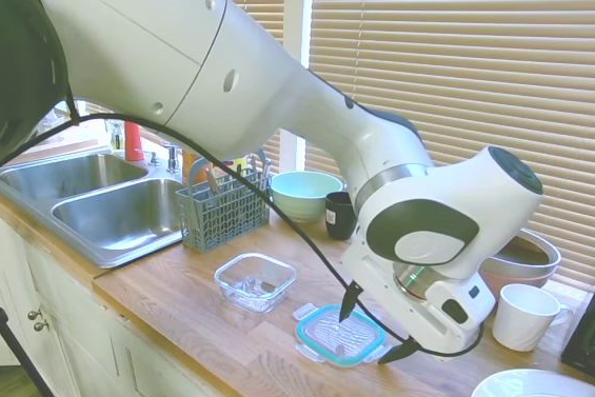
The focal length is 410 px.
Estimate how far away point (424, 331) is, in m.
0.527
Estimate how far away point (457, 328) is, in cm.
48.0
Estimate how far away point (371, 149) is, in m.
0.431
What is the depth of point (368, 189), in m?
0.409
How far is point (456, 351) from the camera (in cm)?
49.7
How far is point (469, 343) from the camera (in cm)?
48.5
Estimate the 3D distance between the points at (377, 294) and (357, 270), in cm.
4.3
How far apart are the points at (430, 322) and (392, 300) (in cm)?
5.5
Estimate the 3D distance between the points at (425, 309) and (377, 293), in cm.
6.9
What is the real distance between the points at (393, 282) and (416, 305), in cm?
4.1
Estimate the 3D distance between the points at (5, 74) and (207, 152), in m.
0.136
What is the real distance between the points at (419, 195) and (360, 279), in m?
0.224
